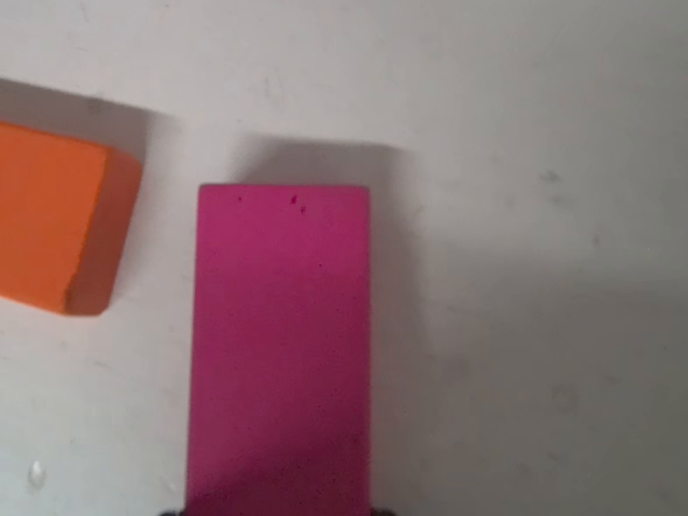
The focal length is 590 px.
**Let me check the distance from the magenta block located at [281, 380] to point [610, 164]. Round it.**
They're about 3 inches apart.

**Tell me the distance from the viewpoint to the magenta block located at [281, 380]. Round it.**
Depth: 4 inches.

**Estimate how far from the lens point [648, 484] is. Round it.**
It's 4 inches away.

**Could you estimate how far point [424, 294] is from the camera? Round it.**
Roughly 4 inches from the viewpoint.

**camera to point [610, 164] distance pls
Round it.**
Maybe 4 inches.

**Work out how far point [602, 151] is from the camera's viewpoint. Round it.**
Point [602, 151] sits about 4 inches away.

